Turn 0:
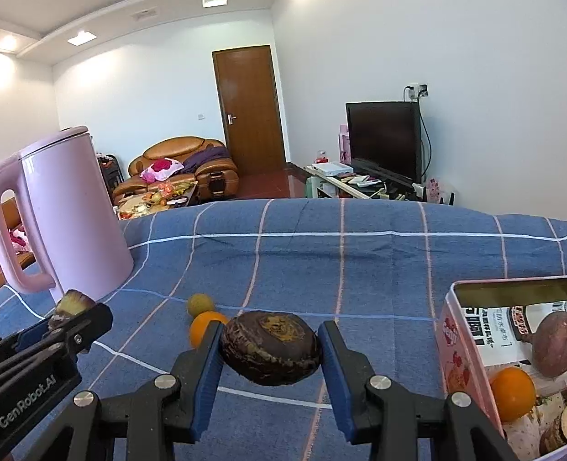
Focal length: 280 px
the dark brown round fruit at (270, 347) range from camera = 0.09 metres.
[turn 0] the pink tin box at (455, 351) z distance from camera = 0.15 metres.
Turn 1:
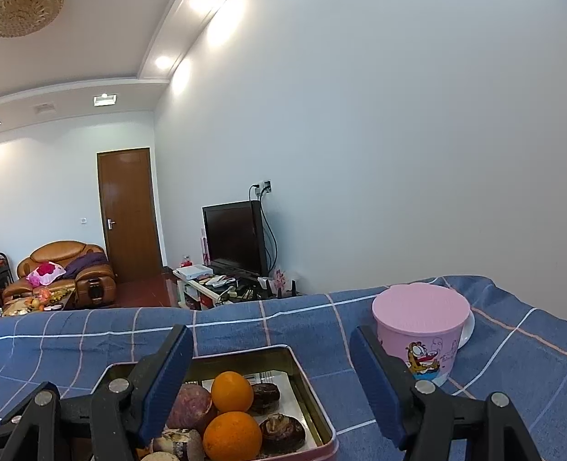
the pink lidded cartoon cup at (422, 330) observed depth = 0.21 metres.
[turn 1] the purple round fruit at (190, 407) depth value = 0.18 metres.
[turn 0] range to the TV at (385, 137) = 1.56 metres.
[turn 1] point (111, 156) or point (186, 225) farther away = Point (111, 156).
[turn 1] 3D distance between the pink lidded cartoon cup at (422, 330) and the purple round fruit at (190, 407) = 0.20 metres.
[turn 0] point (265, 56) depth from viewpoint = 3.72 metres.
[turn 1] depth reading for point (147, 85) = 3.13 metres.
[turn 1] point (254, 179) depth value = 1.82 metres.
